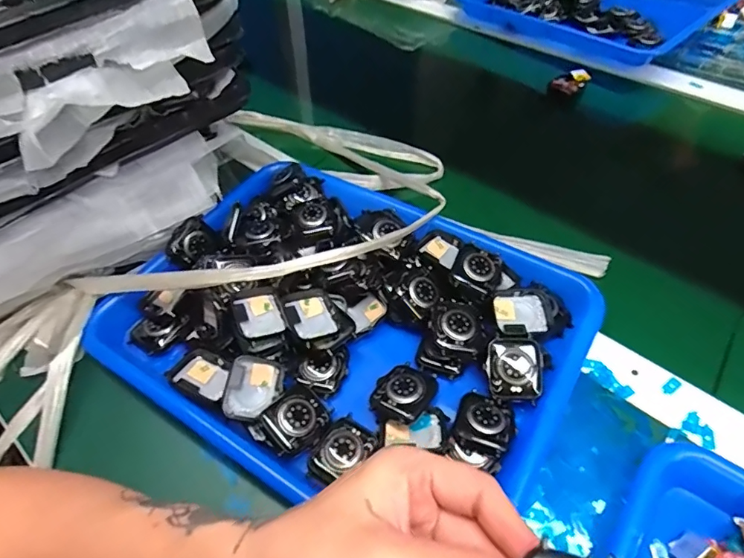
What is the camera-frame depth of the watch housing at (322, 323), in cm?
34.9
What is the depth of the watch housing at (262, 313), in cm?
35.0
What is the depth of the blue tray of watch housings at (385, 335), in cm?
35.8
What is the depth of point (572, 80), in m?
0.593
